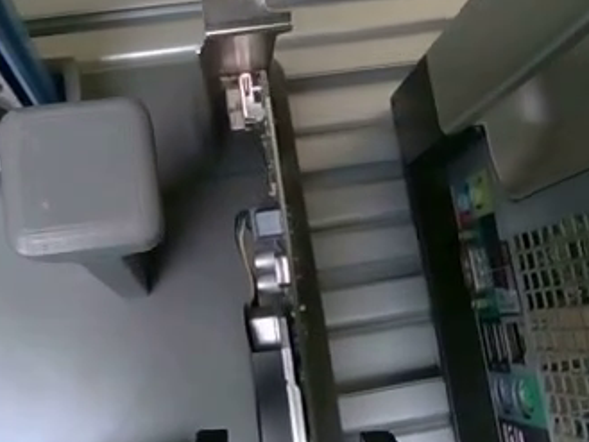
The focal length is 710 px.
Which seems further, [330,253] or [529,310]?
[330,253]

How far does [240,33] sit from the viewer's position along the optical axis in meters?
0.152

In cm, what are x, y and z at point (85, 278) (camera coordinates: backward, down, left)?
(-26.0, 2.1, 7.8)

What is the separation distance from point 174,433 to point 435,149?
0.139 metres

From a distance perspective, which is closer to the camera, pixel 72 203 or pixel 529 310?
pixel 72 203

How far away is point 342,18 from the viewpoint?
30.0cm

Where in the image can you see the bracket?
(251, 22)

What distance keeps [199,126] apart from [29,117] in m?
0.151

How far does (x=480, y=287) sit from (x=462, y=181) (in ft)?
0.127

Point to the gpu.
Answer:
[280, 292]

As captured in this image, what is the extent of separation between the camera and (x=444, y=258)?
0.270 metres

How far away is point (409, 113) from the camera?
0.875ft

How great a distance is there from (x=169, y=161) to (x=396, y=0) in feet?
0.402

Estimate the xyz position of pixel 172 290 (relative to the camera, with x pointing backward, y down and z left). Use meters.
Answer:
(-0.264, 0.026, 0.046)

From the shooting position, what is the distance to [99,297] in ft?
0.852

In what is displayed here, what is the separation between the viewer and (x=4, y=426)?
0.809 ft

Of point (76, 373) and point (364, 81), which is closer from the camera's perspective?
point (76, 373)

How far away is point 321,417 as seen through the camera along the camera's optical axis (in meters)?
0.270

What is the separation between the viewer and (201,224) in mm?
270
